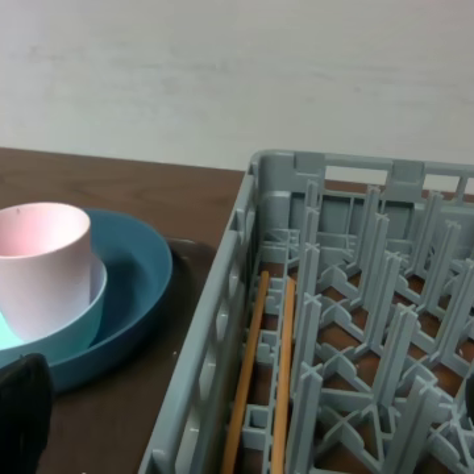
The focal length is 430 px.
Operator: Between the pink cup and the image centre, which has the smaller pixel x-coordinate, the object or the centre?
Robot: the object
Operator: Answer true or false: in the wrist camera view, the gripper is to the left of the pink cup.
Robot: false
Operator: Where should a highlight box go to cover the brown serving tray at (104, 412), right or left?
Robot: left
